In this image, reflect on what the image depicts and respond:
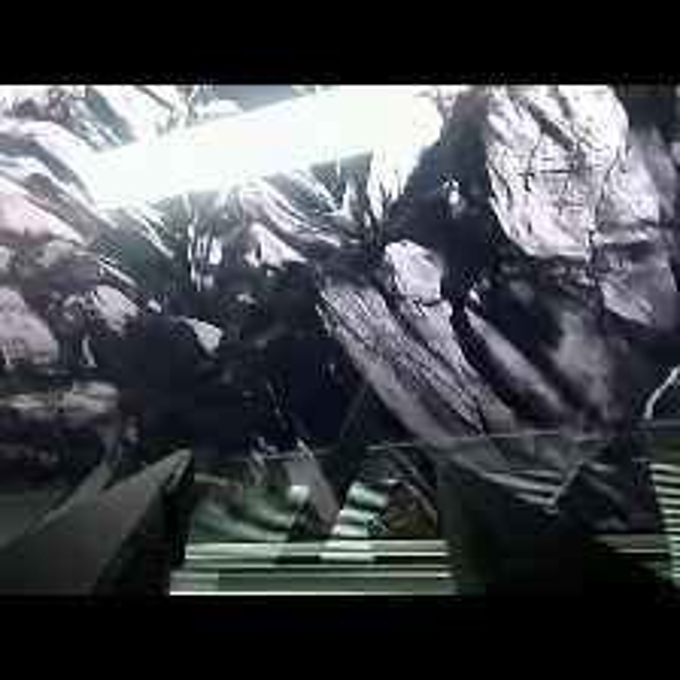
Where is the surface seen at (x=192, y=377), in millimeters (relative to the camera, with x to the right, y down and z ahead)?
(-62, 1, 414)

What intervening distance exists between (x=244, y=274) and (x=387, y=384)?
0.095 meters

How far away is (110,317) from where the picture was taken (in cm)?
40.7

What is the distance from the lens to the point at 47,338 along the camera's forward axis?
0.433 m

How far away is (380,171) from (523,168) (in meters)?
0.060

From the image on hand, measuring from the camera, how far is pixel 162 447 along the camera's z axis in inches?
17.99

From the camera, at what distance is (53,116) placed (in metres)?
0.344

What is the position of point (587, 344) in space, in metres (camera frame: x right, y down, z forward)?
(0.134, -0.015, 0.322)

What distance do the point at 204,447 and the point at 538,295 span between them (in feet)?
0.744

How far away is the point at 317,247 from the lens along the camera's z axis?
33.9 centimetres

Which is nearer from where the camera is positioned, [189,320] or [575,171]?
[575,171]

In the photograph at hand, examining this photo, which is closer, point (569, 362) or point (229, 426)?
point (569, 362)

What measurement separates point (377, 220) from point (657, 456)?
18.0 centimetres

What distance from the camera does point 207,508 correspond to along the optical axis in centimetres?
47.7

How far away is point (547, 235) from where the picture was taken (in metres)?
0.301

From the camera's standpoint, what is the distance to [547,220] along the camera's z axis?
29.7 centimetres

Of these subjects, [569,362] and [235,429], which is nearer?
[569,362]

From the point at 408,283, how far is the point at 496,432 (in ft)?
0.311

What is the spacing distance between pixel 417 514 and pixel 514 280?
163 mm

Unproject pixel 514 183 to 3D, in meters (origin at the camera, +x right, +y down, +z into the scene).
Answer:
(0.091, -0.081, 0.293)

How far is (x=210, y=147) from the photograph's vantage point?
1.073 feet
